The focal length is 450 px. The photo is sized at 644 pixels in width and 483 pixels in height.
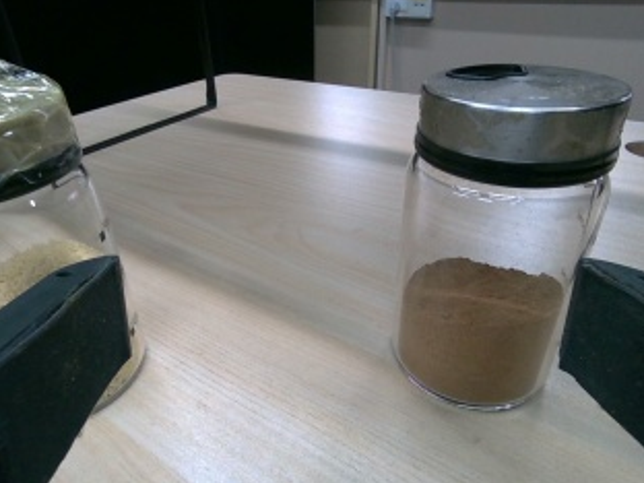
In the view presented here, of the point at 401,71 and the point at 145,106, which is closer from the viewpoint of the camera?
the point at 145,106

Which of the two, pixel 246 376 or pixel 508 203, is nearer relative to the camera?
pixel 508 203

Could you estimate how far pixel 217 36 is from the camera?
1199 millimetres

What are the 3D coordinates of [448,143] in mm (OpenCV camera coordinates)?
(34, -27, 124)

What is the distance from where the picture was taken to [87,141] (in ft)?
1.386

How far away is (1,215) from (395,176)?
26.8 centimetres

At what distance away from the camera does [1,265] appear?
12.4 centimetres

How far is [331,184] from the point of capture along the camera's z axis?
1.077ft

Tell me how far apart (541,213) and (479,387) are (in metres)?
0.067

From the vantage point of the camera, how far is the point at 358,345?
0.191 metres

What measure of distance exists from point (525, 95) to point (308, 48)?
149.7 cm

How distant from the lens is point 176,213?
11.59 inches

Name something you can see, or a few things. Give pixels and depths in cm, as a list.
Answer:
- metal-lidded jar (510, 240): 12.7 cm

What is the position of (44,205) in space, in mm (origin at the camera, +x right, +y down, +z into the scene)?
(-81, -11, 127)

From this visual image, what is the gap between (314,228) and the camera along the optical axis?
0.276m

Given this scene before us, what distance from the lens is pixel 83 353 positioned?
2.89 inches

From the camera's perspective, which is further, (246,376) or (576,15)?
(576,15)

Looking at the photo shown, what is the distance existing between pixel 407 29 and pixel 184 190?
1.556 m
